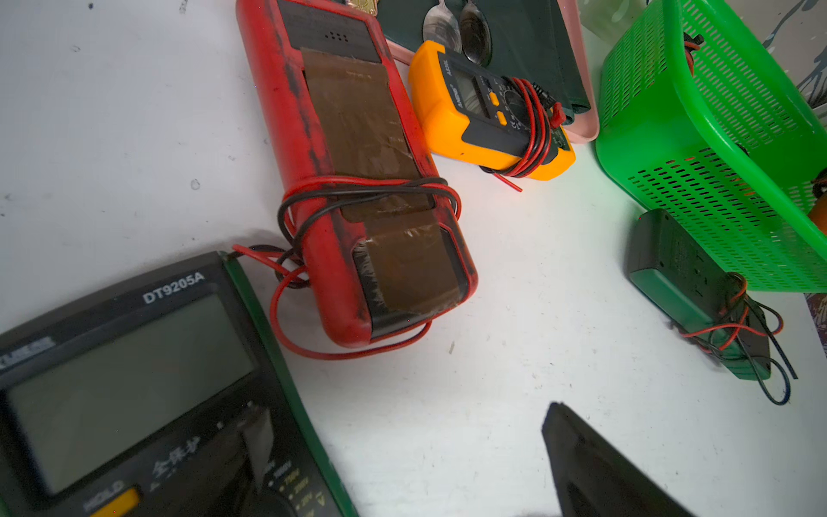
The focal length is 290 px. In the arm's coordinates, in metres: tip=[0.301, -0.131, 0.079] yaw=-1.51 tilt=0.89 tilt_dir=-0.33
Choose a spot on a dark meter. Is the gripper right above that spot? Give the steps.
Dark meter: pixel (156, 418)
Where the gripper would land: (354, 395)
Error right in the image ~ -0.077 m
Error up in the image ~ -0.001 m
Image right, in the arm's axes = (cos(yaw), sin(yaw)) = (cos(-1.51), sin(-1.51)) = (0.061, -0.998)
Image up, in the arm's axes = (-sin(yaw), cos(yaw)) = (0.998, 0.061)
Move = error right * image right + error up * image up = -0.077 * (0.061, -0.998) + (-0.001) * (0.998, 0.061) = (-0.006, 0.077) m
Goal = tip + move = (0.301, -0.131) + (-0.006, 0.077) = (0.295, -0.054) m
Distance to move = sqrt((-0.006)**2 + 0.077**2) = 0.077 m
Lined up (within 0.02 m)? 0.077 >= 0.02, so no
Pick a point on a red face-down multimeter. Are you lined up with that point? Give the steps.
Red face-down multimeter: pixel (386, 257)
Where the gripper would land: (354, 395)
Error right in the image ~ 0.000 m
Error up in the image ~ 0.059 m
Image right, in the arm's axes = (cos(yaw), sin(yaw)) = (cos(-1.51), sin(-1.51)) = (0.061, -0.998)
Image up, in the arm's axes = (-sin(yaw), cos(yaw)) = (0.998, 0.061)
Move = error right * image right + error up * image up = 0.000 * (0.061, -0.998) + 0.059 * (0.998, 0.061) = (0.059, 0.004) m
Goal = tip + move = (0.301, -0.131) + (0.059, 0.004) = (0.360, -0.127) m
Distance to move = sqrt(0.059**2 + 0.004**2) = 0.059 m
Lined up (within 0.02 m)? 0.059 >= 0.02, so no
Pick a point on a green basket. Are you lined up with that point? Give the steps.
Green basket: pixel (679, 121)
Where the gripper would land: (354, 395)
Error right in the image ~ 0.240 m
Error up in the image ~ 0.190 m
Image right, in the arm's axes = (cos(yaw), sin(yaw)) = (cos(-1.51), sin(-1.51)) = (0.061, -0.998)
Image up, in the arm's axes = (-sin(yaw), cos(yaw)) = (0.998, 0.061)
Move = error right * image right + error up * image up = 0.240 * (0.061, -0.998) + 0.190 * (0.998, 0.061) = (0.204, -0.228) m
Goal = tip + move = (0.301, -0.131) + (0.204, -0.228) = (0.505, -0.359) m
Distance to move = sqrt(0.204**2 + (-0.228)**2) = 0.306 m
Lined up (within 0.02 m)? 0.306 >= 0.02, so no
